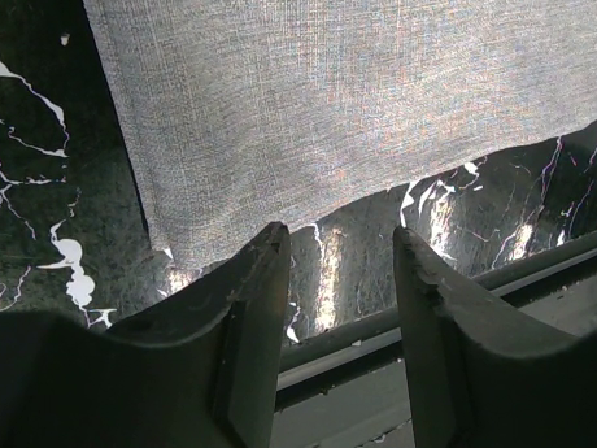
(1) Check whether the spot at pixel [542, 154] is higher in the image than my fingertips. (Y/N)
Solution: Y
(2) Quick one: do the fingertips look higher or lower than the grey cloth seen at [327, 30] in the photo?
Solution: lower
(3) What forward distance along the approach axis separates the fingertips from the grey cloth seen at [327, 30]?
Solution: approx. 6.4 cm
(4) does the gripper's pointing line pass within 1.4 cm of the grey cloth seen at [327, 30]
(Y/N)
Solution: N
